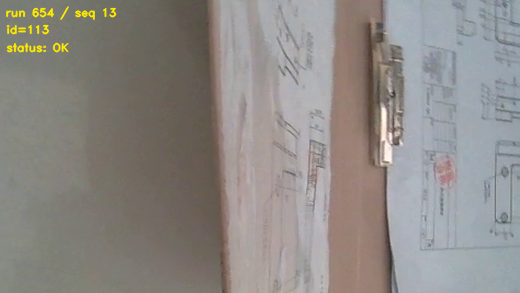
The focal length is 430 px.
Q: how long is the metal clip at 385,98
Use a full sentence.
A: Measured along its longest side, the metal clip at 385,98 is about 0.091 m.
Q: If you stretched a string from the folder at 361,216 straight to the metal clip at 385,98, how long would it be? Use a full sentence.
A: From the folder at 361,216 to the metal clip at 385,98 it is 0.082 m.
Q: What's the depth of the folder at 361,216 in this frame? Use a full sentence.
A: From the lens, the folder at 361,216 is about 0.285 m away.
